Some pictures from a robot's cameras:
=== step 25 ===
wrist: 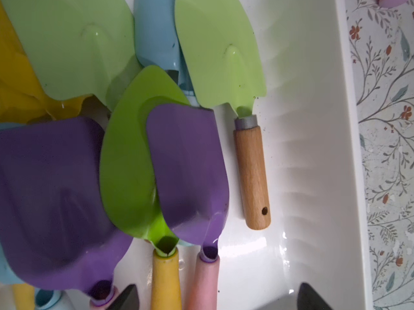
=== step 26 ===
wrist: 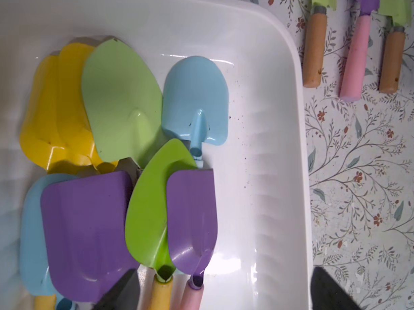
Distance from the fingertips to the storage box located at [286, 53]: 7.0 inches.
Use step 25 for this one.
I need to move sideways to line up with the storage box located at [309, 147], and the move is 2.8 inches to the right.
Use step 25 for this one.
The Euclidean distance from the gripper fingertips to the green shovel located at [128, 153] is 3.3 inches.
